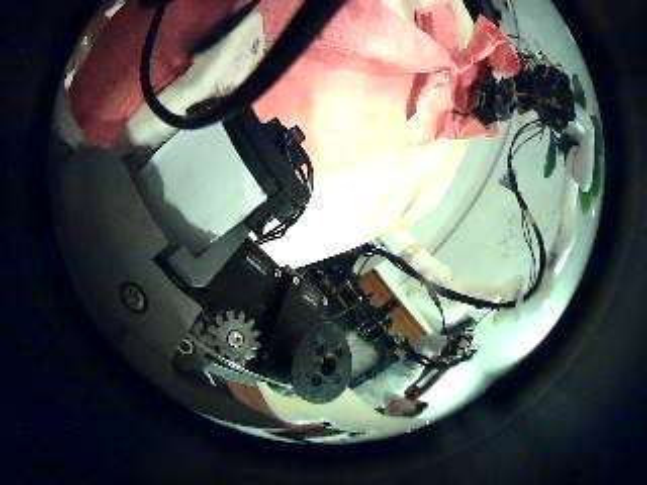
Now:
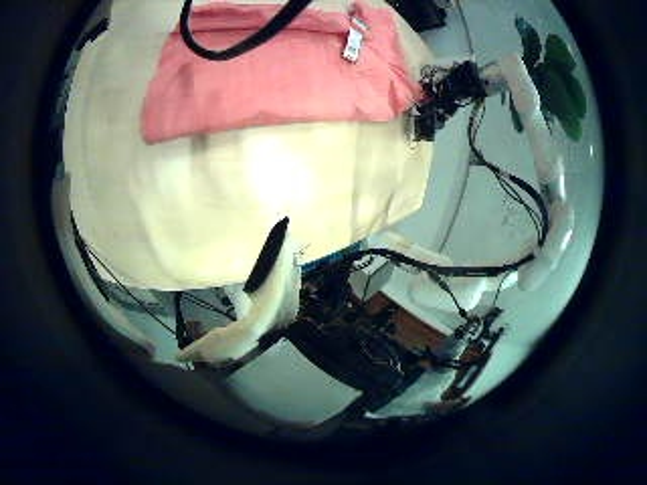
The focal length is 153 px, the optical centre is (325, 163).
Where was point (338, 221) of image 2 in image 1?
[366, 223]
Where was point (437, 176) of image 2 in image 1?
[457, 176]
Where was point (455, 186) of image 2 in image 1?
[471, 191]
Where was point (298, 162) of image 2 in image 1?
[346, 180]
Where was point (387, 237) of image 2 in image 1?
[401, 235]
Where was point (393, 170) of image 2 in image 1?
[425, 178]
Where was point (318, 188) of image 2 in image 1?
[357, 200]
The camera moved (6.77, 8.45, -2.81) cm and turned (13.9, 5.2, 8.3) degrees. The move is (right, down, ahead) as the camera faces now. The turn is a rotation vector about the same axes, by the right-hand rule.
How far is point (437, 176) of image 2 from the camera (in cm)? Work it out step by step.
Match in image 1: (457, 176)
Lens distortion: too large to triangulate
Depth by eye ≈ 98.5 cm
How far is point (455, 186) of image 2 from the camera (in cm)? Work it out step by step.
Match in image 1: (471, 191)
Lens distortion: too large to triangulate
Depth by eye ≈ 87.8 cm
